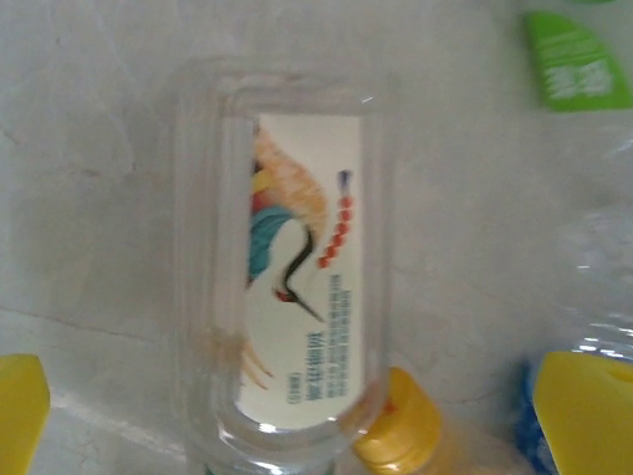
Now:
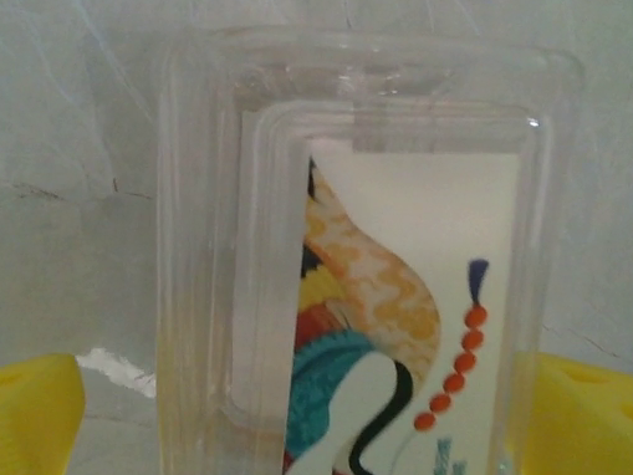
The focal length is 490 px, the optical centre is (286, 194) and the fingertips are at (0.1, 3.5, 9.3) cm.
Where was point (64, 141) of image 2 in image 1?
[102, 137]
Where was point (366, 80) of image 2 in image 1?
[286, 82]
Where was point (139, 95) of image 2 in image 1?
[151, 106]
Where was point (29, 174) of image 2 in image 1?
[78, 159]
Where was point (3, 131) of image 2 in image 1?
[63, 130]
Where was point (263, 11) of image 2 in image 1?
[229, 50]
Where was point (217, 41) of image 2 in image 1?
[207, 63]
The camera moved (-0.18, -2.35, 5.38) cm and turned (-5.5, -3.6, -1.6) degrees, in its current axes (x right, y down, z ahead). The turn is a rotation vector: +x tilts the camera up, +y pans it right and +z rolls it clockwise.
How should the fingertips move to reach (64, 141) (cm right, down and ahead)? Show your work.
Same point in image 1: (102, 137)
Lens distortion: small
Without the rotation = (102, 137) rotated by (5.5, 3.6, 1.6) degrees = (136, 86)
Parallax in x = 136 − 64 = 72 px
Pixels from centre = 136 − 286 = -150 px
Depth = (focal length × move right − pixels from centre × move ahead) ÷ parallax = (490 × (-0.18) − (-150) × 5.38) ÷ 72 = (-88.2 − (-807)) ÷ 72 = 718.8 ÷ 72 = 10.0 cm
Right of the camera = (x − centre x) × depth ÷ focal length = (64 − 286) × 10.0 ÷ 490 = -4.5 cm
Down from the camera = (y − centre y) × depth ÷ focal length = (141 − 194) × 10.0 ÷ 490 = -1.1 cm
Offset = (right, down, depth) − fingertips = (-4.5, -1.1, 10.0) − (0.1, 3.5, 9.3) = (-4.6, -4.6, 0.7) cm
Would closing now pinch that exact spot? no
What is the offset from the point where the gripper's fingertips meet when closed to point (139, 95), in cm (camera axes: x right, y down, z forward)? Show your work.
Same point in image 1: (151, 106)
Lens distortion: small
Without the rotation = (151, 106) rotated by (5.5, 3.6, 1.6) degrees = (184, 55)
Parallax in x = 184 − 139 = 45 px
Pixels from centre = 184 − 286 = -102 px
Depth = (focal length × move right − pixels from centre × move ahead) ÷ parallax = (490 × (-0.18) − (-102) × 5.38) ÷ 45 = (-88.2 − (-548.76)) ÷ 45 = 460.56 ÷ 45 = 10.2 cm
Right of the camera = (x − centre x) × depth ÷ focal length = (139 − 286) × 10.2 ÷ 490 = -3.1 cm
Down from the camera = (y − centre y) × depth ÷ focal length = (95 − 194) × 10.2 ÷ 490 = -2.1 cm
Offset = (right, down, depth) − fingertips = (-3.1, -2.1, 10.2) − (0.1, 3.5, 9.3) = (-3.2, -5.6, 0.9) cm
Would closing now pinch that exact spot? no
